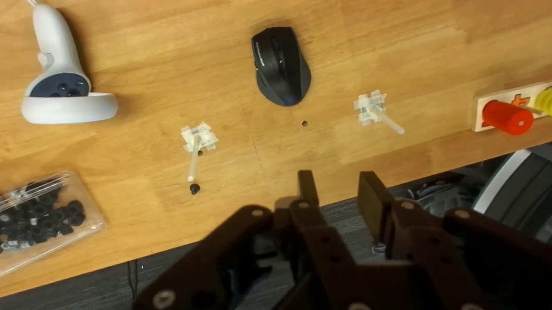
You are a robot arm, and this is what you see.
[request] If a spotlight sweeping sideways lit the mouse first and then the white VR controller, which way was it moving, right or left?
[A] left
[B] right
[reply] A
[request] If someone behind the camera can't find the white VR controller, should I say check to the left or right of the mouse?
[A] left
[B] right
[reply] A
